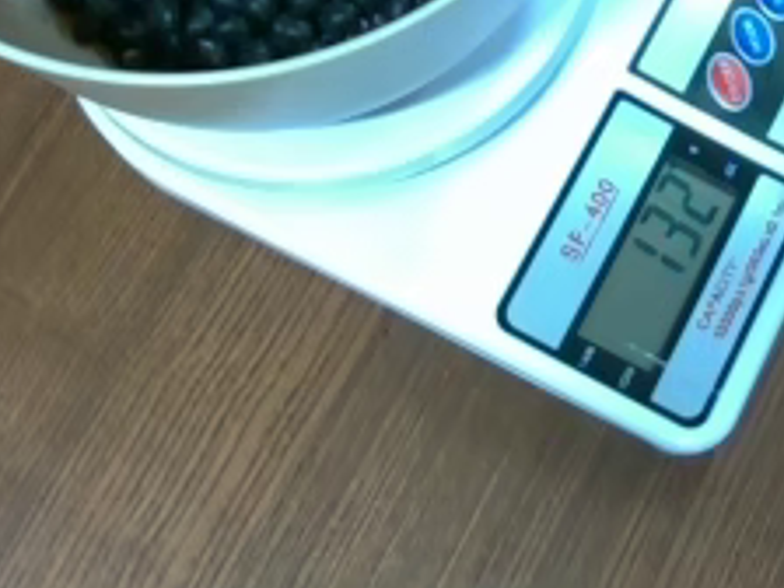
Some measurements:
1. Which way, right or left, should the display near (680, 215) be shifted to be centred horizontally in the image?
Left.
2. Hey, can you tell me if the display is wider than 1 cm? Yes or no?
Yes.
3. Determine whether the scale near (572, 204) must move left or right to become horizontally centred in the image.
Left.
